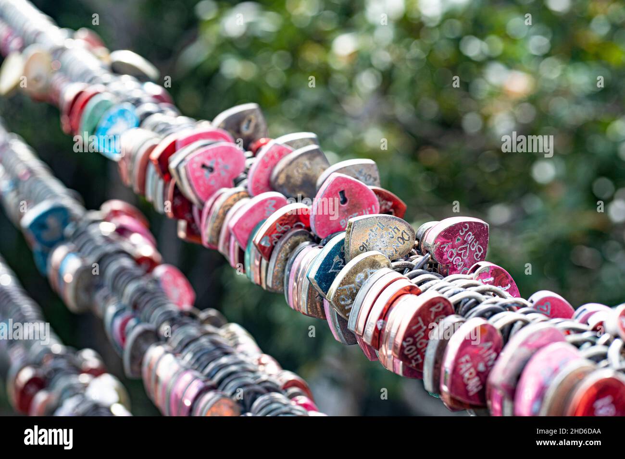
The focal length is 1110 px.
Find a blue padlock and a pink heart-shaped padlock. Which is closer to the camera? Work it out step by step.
Blue padlock: at (327, 264), depth: about 61.9 cm
Pink heart-shaped padlock: at (470, 361), depth: about 54.5 cm
Depths: 54.5 < 61.9
Closer: pink heart-shaped padlock
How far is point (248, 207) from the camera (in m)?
0.700
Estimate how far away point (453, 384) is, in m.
0.546
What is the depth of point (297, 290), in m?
0.660
